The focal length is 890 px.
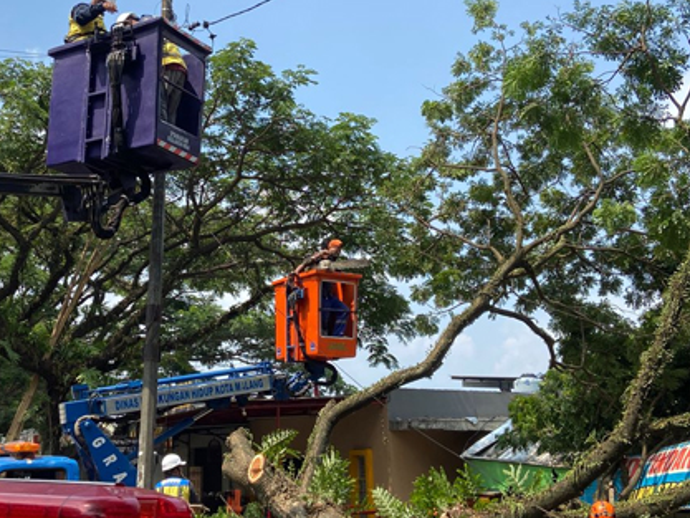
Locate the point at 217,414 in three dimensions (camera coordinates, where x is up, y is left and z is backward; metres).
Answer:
(-3.35, 2.75, -18.94)

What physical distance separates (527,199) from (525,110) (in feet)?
8.13

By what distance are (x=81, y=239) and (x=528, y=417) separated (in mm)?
10056

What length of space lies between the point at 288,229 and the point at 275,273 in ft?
5.28

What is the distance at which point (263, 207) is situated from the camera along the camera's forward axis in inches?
681

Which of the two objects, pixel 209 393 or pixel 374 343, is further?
pixel 374 343

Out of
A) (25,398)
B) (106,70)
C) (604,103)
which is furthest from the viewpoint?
(25,398)

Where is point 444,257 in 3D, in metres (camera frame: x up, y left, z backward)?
(0.03, -1.53, -14.10)

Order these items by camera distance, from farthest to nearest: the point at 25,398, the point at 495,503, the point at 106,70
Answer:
the point at 25,398, the point at 495,503, the point at 106,70

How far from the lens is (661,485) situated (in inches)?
441

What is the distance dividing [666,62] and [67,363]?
40.5ft

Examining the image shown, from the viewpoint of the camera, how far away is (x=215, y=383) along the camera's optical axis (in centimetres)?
1334

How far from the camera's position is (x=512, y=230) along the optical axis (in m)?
13.9

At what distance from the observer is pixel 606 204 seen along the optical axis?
11.4 meters

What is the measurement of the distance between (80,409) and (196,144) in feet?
20.7

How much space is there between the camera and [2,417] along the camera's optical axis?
17739 mm

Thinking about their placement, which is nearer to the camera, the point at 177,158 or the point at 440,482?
the point at 177,158

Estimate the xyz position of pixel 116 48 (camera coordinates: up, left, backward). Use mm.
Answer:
(1657, 1796, -6829)

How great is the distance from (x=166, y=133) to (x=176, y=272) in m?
11.0

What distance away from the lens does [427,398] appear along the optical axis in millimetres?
18987

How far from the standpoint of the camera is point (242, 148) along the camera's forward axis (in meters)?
15.9

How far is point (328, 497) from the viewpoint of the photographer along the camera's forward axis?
9290 millimetres

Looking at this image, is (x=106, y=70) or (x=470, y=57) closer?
(x=106, y=70)
